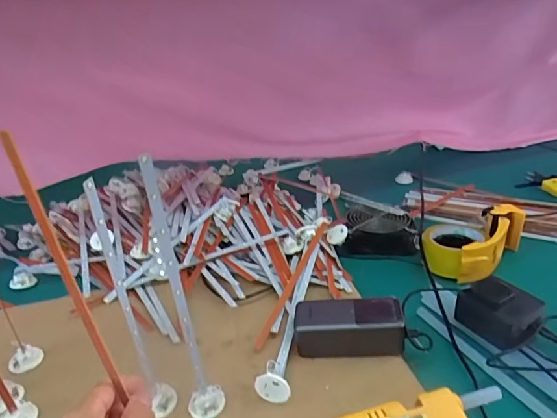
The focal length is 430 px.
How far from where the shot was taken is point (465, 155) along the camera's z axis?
3.818ft

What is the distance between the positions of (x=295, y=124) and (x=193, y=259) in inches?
20.29

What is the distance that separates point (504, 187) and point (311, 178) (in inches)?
17.36

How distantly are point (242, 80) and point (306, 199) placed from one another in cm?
29.4

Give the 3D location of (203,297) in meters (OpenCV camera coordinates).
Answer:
(-0.111, 0.131, 0.633)

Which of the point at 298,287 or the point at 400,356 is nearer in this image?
the point at 400,356

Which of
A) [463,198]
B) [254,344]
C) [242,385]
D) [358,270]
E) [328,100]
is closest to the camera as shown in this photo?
[242,385]

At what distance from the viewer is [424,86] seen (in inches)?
41.82

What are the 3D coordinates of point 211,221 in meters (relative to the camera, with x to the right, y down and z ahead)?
(-0.121, 0.022, 0.781)

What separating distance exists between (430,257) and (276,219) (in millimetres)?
282

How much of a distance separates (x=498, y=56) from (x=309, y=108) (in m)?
0.480

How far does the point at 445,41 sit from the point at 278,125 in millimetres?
414

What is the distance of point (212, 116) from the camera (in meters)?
1.001

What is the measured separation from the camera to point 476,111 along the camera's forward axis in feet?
3.955

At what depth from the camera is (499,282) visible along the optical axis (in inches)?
22.42

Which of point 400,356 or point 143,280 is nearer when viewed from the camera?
point 400,356

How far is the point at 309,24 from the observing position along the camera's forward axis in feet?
2.583

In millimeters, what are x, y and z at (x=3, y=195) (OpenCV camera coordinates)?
(-571, -29, 891)

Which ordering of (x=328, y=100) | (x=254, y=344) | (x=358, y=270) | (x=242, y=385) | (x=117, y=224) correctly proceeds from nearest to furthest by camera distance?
(x=242, y=385) → (x=254, y=344) → (x=358, y=270) → (x=117, y=224) → (x=328, y=100)

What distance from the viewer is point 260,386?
0.468 meters

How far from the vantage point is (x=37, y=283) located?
72.5 cm

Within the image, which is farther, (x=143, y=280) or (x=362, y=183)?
(x=362, y=183)

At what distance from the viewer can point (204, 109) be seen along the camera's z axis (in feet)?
3.216
